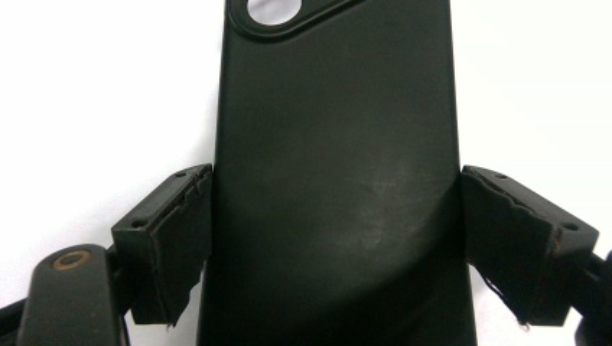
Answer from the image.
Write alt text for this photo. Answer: A black phone case between two dark gripper fingers on a white background.
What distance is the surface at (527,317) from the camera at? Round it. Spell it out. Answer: Seven centimetres
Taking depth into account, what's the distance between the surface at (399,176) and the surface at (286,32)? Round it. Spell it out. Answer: Six centimetres
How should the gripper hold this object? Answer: Squeeze it gently by its two long sides, so that it doesn't bend or slip.
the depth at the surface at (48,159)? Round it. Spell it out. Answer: Thirteen centimetres
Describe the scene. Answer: A black phone case with a round cutout near one corner lies against a plain white background. Two dark gripper fingers are positioned at its left and right edges. Nothing else is clearly visible.
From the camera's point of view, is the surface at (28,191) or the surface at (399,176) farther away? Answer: The surface at (28,191)
